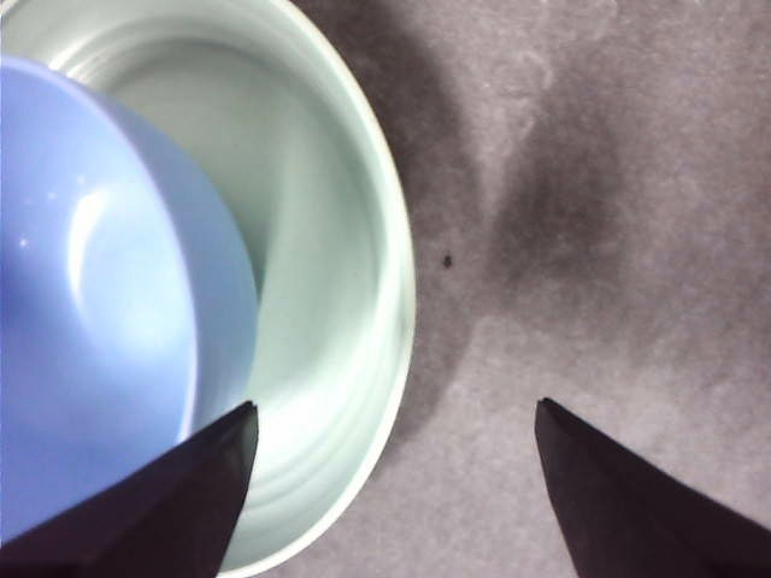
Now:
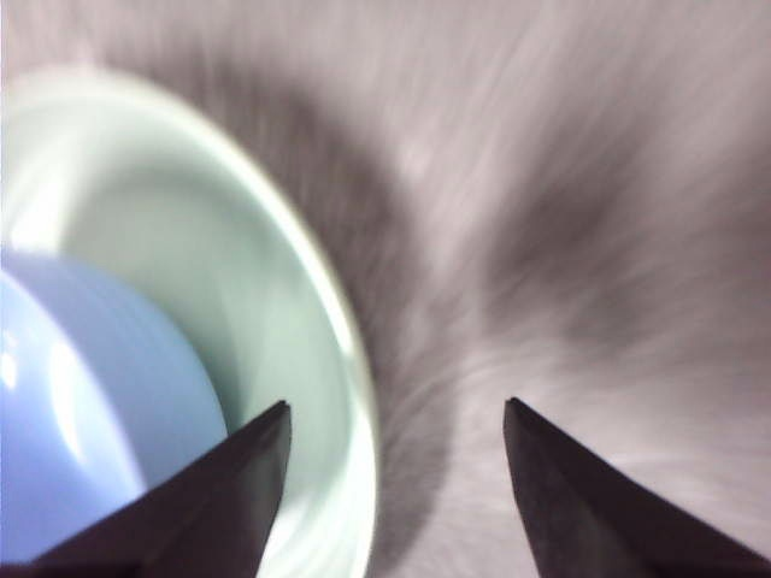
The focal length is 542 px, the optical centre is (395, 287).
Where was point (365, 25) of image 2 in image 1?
out of view
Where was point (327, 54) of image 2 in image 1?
out of view
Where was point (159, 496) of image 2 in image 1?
on the gripper
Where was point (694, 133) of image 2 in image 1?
out of view
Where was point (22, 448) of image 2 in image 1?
out of view
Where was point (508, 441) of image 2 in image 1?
on the gripper
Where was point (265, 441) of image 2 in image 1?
on the gripper
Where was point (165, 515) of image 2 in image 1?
on the gripper
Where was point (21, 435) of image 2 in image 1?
out of view
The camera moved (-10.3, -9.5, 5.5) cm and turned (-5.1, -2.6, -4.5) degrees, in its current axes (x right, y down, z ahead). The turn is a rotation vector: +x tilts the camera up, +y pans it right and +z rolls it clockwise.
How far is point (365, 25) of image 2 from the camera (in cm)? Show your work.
Same point in image 1: out of view, so can't triangulate
Depth ≈ 14.4 cm
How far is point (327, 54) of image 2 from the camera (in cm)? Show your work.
Same point in image 1: out of view, so can't triangulate
Depth ≈ 15.0 cm
